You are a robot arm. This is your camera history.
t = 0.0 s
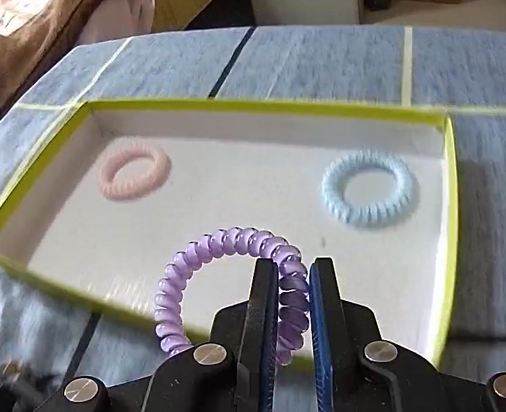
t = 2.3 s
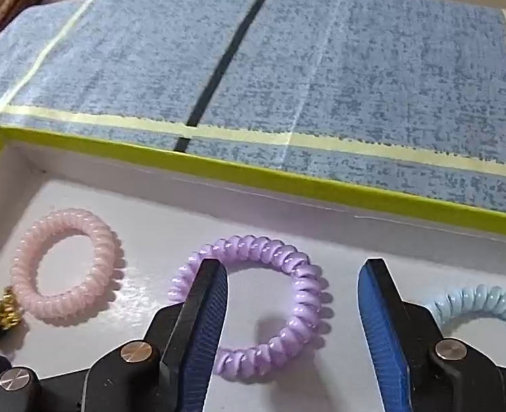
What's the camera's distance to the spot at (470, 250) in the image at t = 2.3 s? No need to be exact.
0.12 meters
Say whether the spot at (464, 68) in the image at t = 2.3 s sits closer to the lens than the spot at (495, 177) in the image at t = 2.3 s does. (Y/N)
N
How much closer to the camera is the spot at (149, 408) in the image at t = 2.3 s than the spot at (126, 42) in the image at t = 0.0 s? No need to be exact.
0.37 meters
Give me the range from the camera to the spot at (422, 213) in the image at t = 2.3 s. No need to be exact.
0.12 meters
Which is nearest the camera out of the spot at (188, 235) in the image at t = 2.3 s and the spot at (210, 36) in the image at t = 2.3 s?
The spot at (188, 235) in the image at t = 2.3 s
